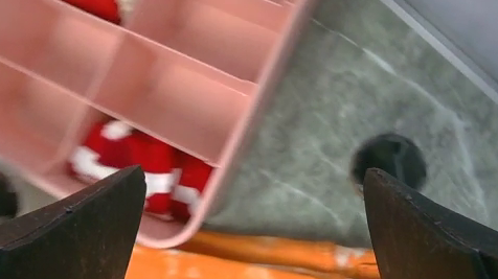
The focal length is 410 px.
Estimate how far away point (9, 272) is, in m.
0.074
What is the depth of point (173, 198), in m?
0.298
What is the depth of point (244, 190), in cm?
34.2
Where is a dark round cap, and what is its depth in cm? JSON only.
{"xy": [389, 159], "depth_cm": 22.5}
